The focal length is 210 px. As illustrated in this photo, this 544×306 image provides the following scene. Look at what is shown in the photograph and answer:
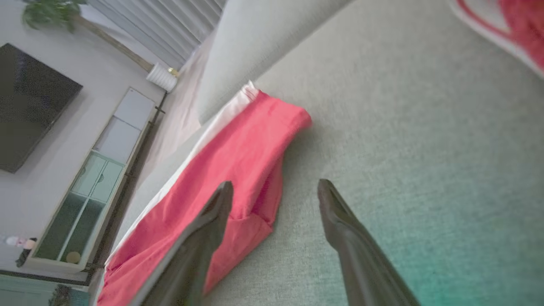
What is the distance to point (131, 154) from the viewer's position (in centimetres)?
222.5

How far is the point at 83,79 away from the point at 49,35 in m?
0.625

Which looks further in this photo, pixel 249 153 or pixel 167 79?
pixel 167 79

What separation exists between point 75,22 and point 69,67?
743 millimetres

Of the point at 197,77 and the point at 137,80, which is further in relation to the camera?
the point at 137,80

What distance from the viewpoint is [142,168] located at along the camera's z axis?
7.514ft

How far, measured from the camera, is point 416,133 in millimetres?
123

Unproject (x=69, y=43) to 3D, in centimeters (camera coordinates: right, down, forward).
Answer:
(-251.8, -157.7, 244.8)

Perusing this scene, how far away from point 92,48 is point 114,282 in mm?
3723

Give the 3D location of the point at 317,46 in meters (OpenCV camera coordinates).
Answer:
(0.055, -0.149, 0.250)

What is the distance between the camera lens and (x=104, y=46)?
110.67 inches

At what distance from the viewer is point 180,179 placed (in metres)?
0.251

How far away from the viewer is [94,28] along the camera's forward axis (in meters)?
2.635

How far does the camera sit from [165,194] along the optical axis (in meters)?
0.267

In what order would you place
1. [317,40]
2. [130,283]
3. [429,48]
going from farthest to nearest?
1. [317,40]
2. [130,283]
3. [429,48]

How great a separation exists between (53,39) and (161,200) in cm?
358.0

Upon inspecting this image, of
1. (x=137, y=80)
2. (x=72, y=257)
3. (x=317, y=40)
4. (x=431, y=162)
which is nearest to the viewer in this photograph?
(x=431, y=162)

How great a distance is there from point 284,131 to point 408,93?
0.088 meters

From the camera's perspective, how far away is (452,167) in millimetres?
105

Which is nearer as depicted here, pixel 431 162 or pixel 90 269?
pixel 431 162

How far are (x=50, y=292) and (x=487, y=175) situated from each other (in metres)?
2.650

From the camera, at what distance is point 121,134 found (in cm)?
221.9

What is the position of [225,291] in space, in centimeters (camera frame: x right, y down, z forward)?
(-4.0, 10.3, 17.6)
